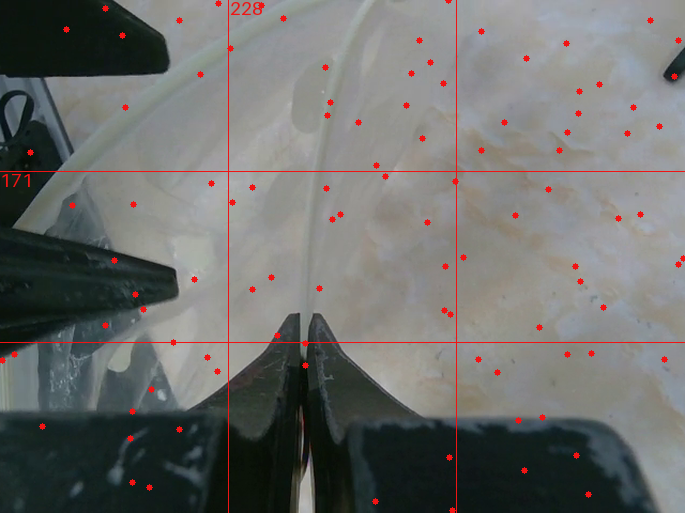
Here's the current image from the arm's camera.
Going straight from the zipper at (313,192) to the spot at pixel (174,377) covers 167 millimetres.
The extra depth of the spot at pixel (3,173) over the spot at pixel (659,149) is 82 millimetres.
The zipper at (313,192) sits 317 millimetres from the camera.
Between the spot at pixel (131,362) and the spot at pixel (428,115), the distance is 279 millimetres.
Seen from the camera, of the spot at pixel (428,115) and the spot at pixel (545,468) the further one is the spot at pixel (428,115).
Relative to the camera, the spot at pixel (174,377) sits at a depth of 330 millimetres.
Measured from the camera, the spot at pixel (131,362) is 341 millimetres away.
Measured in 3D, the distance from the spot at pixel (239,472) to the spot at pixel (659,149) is 294 millimetres.
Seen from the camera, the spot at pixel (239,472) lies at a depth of 40 millimetres.
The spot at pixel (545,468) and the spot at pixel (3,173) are 421 millimetres apart.
